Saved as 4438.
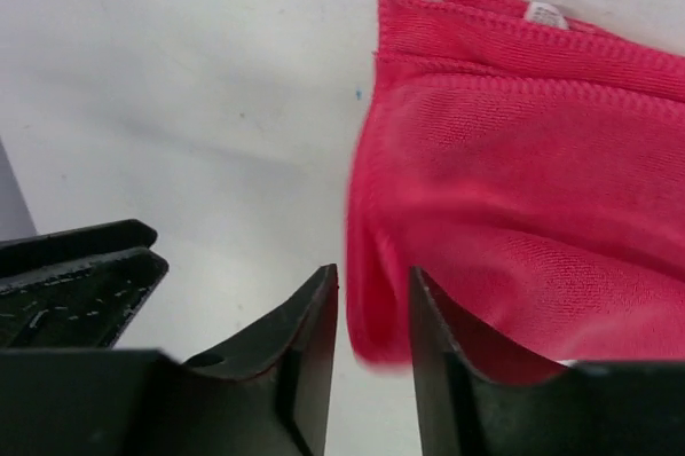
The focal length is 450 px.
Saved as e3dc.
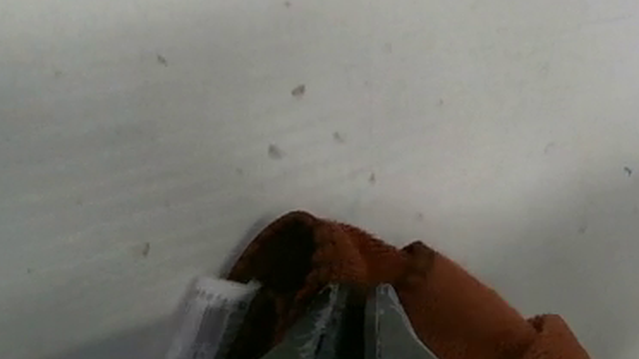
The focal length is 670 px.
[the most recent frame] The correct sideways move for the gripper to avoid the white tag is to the right.
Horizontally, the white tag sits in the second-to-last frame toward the right.
